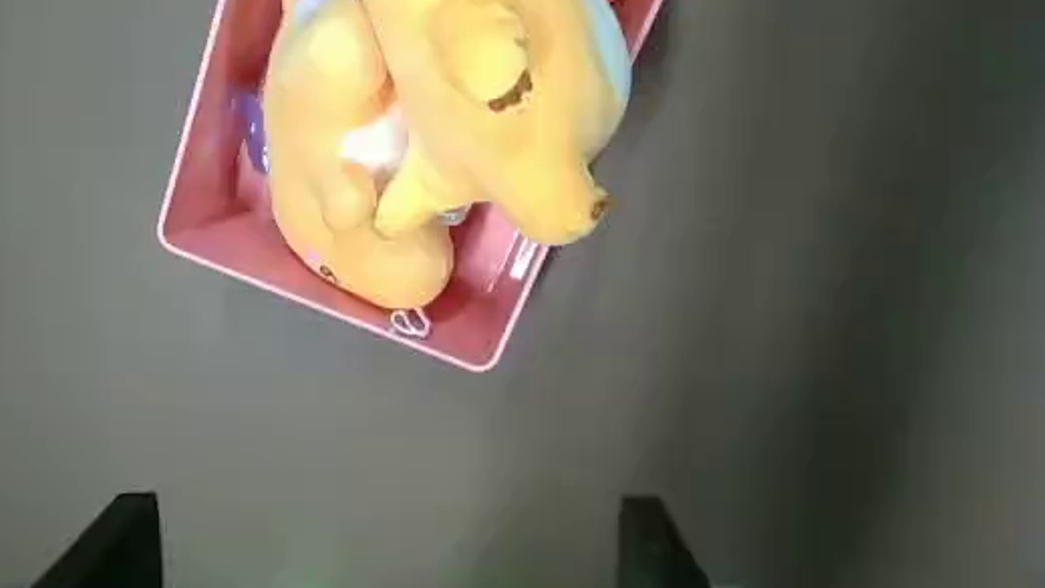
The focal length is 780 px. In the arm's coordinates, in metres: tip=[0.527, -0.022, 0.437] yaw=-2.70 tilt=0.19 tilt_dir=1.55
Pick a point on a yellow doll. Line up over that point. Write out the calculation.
Yellow doll: at (337, 131)
Spot straight below the gripper: (473, 194)
Gap right in the image ≈ -0.079 m
Gap up in the image ≈ 0.031 m
Image right, in the arm's axes = (cos(yaw), sin(yaw)) = (cos(-2.70), sin(-2.70)) = (-0.904, -0.427)
Image up, in the arm's axes = (-sin(yaw), cos(yaw)) = (0.427, -0.904)
Move = gap right · image right + gap up · image up = -0.079 · (-0.904, -0.427) + 0.031 · (0.427, -0.904) = (0.085, 0.006) m
New position = tip + move = (0.527, -0.022) + (0.085, 0.006) = (0.612, -0.016) m
Length of the move = √(0.085² + 0.006²) = 0.085 m
Lined up before the move (within 0.02 m)? 0.085 ≥ 0.02, so no
